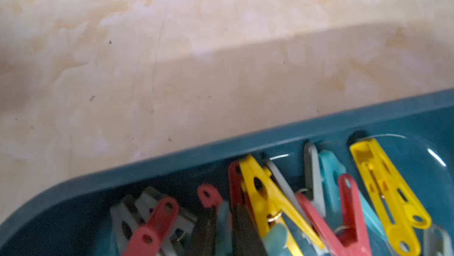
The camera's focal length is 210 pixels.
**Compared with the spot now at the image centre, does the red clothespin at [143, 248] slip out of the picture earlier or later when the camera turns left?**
later

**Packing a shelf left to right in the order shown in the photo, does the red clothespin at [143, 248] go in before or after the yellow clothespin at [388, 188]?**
before

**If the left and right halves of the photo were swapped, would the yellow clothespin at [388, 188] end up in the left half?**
yes

